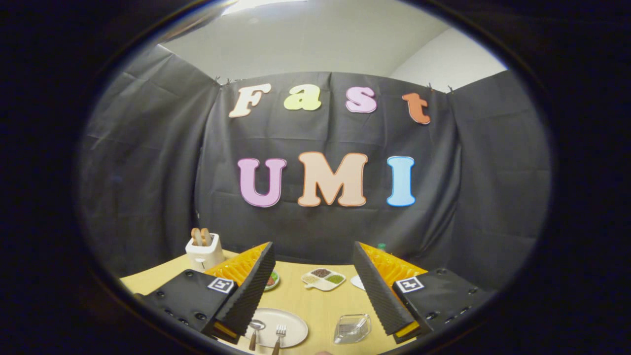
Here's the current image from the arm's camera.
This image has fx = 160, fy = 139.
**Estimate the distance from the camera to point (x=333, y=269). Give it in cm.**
68.2 cm.

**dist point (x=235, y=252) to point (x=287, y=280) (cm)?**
49.5 cm.

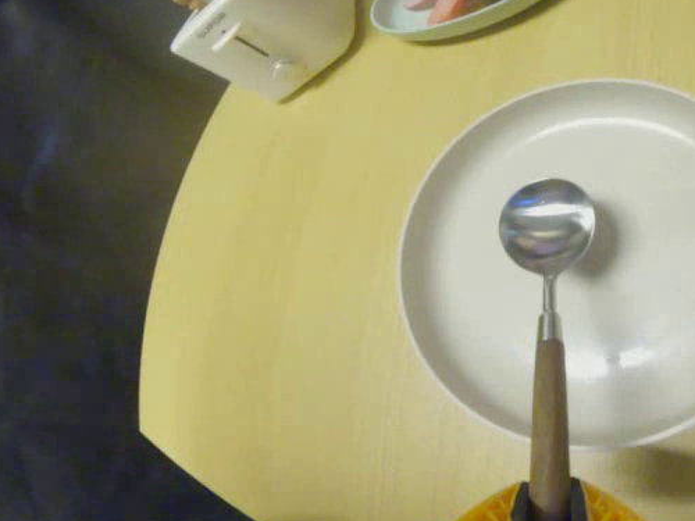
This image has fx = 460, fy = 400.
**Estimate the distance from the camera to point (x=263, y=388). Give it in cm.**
38.2 cm.

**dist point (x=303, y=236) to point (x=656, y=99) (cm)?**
28.7 cm.

